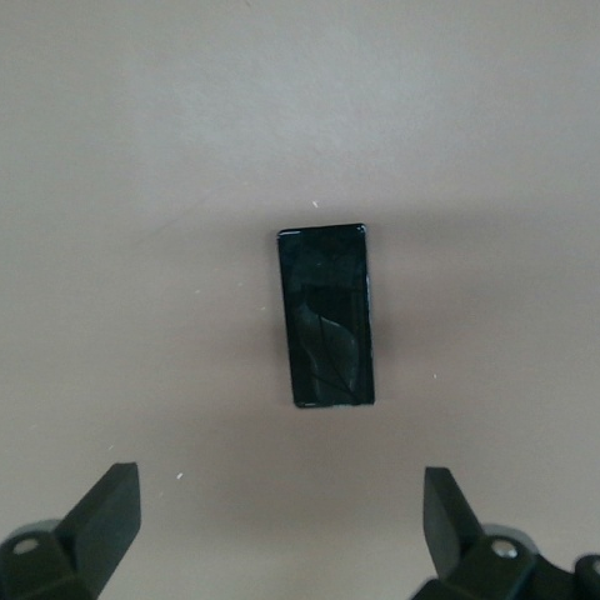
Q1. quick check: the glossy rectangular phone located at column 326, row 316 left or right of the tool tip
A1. right

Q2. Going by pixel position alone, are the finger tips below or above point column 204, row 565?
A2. above

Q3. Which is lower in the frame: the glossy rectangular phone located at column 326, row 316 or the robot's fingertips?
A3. the robot's fingertips

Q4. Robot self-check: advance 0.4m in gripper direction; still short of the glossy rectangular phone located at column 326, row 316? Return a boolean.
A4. false

